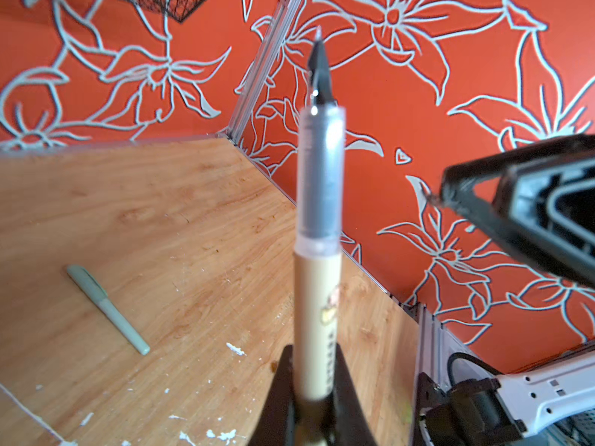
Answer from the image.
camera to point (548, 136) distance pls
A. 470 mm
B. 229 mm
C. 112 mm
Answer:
A
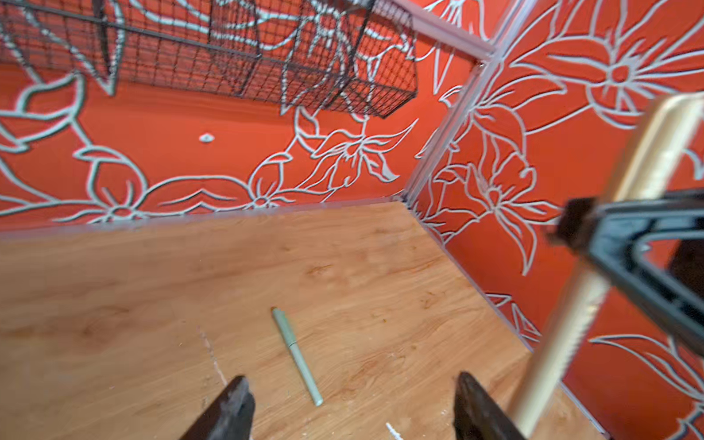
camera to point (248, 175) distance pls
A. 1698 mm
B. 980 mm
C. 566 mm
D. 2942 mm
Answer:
C
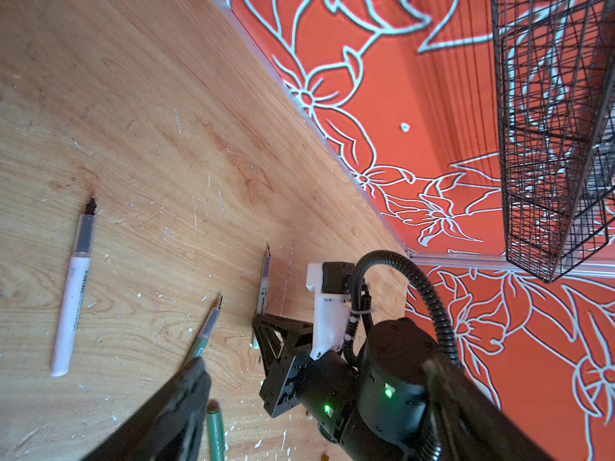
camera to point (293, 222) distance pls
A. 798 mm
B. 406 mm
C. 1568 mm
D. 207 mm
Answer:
B
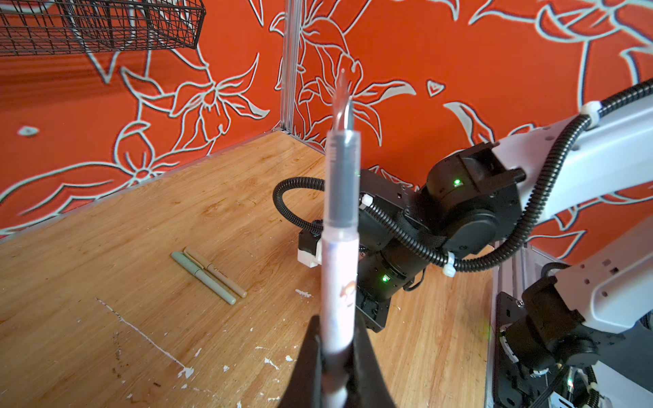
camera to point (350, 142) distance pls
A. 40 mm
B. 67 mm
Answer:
B
